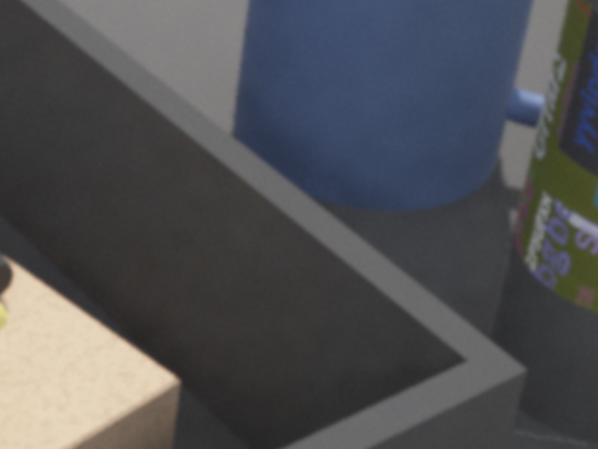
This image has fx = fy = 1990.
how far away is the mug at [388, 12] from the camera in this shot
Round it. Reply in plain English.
Roughly 54 cm from the viewpoint.
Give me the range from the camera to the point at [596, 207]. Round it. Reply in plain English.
Somewhere near 48 cm.
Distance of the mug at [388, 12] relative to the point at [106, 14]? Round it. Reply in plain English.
14 cm or so.
